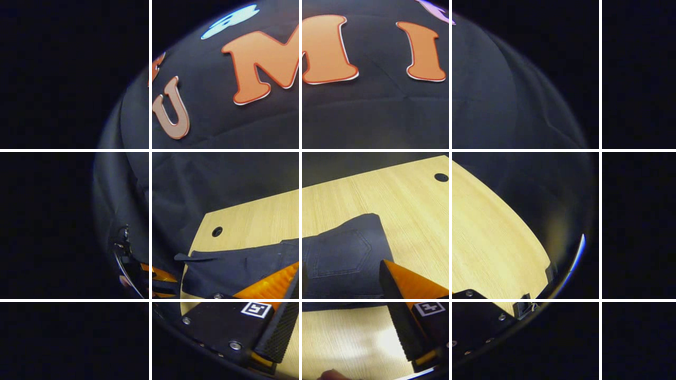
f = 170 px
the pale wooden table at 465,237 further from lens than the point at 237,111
no

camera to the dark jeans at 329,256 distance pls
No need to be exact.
32 centimeters

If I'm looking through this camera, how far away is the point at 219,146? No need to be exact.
46 centimeters

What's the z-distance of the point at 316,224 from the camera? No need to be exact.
48 centimeters

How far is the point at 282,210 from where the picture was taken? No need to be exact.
56 centimeters

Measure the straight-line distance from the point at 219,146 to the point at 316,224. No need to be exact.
45 centimeters

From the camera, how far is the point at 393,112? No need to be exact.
47 centimeters

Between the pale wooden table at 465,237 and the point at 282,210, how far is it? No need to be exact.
57 centimeters

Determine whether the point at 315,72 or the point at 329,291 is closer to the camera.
the point at 329,291

